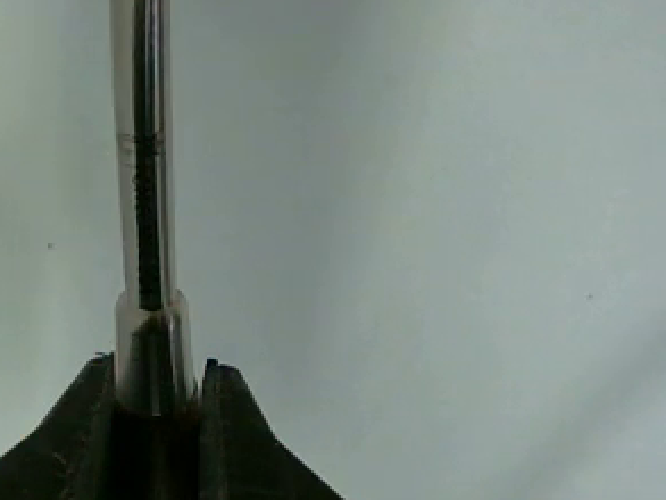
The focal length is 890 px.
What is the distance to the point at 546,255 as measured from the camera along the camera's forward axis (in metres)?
0.22

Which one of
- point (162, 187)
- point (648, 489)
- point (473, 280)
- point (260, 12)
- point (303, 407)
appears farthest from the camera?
point (648, 489)

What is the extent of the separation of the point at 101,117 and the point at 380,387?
0.367 ft

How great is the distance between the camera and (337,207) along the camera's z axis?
0.21 meters

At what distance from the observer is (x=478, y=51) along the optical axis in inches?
7.28

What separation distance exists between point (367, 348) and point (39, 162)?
100 millimetres

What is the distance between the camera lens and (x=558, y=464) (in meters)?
0.28

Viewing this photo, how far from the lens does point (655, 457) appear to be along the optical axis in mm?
276

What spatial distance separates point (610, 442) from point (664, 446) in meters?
0.02

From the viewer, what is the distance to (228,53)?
0.598 feet

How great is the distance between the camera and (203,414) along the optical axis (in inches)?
4.75

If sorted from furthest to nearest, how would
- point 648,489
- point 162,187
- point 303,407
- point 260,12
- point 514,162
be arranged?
1. point 648,489
2. point 303,407
3. point 514,162
4. point 260,12
5. point 162,187

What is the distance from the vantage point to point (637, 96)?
19.3cm

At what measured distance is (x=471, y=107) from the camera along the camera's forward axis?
7.63 inches

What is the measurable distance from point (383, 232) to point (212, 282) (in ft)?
0.15

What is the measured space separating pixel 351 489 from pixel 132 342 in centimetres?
19.2

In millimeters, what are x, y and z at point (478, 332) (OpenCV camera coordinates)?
(37, 22, 239)

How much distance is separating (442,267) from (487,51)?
0.06 meters

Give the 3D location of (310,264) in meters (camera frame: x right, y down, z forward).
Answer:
(-0.006, 0.004, 0.222)

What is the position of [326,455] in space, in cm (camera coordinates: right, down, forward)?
(-0.3, 6.3, 27.4)

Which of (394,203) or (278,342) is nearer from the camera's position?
(394,203)

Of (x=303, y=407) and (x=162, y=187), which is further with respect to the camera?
(x=303, y=407)

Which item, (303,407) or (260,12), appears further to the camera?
(303,407)
